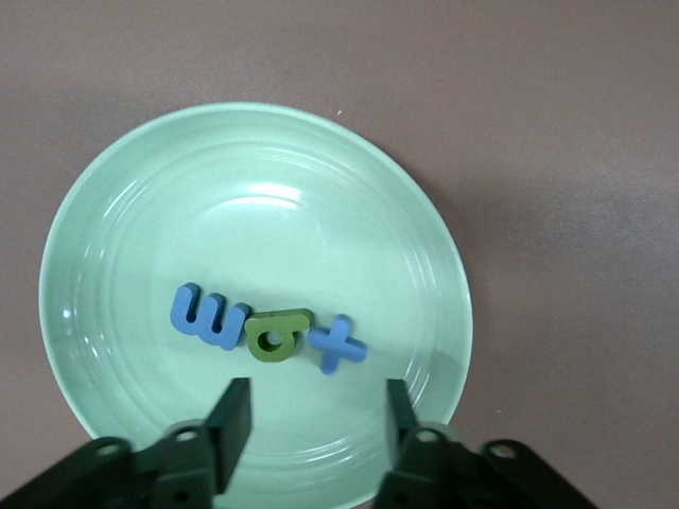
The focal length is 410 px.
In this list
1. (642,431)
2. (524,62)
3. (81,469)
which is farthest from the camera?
(642,431)

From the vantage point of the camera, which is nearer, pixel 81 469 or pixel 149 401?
pixel 81 469

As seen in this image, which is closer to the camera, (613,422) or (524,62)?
(524,62)

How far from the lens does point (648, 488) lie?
21.1 centimetres

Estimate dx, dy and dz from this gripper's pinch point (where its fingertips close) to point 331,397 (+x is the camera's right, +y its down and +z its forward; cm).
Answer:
(0.4, 0.9, 4.6)

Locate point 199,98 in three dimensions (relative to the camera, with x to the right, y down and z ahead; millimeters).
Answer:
(-67, -76, 192)

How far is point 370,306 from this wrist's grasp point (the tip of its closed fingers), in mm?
58

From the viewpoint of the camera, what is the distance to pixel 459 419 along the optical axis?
212mm

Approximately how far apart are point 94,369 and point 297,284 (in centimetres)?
11.1

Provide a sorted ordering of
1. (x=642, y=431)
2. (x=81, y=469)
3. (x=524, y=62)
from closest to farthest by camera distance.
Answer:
(x=81, y=469)
(x=524, y=62)
(x=642, y=431)

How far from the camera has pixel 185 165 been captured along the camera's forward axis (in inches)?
7.36

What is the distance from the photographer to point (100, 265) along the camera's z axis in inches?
7.76

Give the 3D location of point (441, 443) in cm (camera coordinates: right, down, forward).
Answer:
(2.7, 5.1, 11.2)

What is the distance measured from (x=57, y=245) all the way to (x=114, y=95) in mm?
75

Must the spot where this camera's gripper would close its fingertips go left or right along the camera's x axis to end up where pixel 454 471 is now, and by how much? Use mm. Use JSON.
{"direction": "right", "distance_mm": 39}

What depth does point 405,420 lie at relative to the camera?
12.6cm

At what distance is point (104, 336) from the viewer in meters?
0.205

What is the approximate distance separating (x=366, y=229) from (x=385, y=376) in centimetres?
7.4

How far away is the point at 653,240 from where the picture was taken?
0.615ft

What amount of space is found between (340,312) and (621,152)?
0.482 ft

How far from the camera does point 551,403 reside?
20.7 centimetres

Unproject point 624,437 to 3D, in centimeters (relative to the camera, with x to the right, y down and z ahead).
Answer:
(14.3, 9.1, 20.7)

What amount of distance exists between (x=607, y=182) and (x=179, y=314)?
20.9cm

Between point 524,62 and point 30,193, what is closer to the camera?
point 524,62

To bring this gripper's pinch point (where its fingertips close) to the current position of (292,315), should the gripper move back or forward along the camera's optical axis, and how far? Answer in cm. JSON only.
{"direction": "forward", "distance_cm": 3.1}

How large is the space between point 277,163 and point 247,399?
3.98 inches

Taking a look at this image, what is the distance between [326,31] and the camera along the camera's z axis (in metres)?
0.182
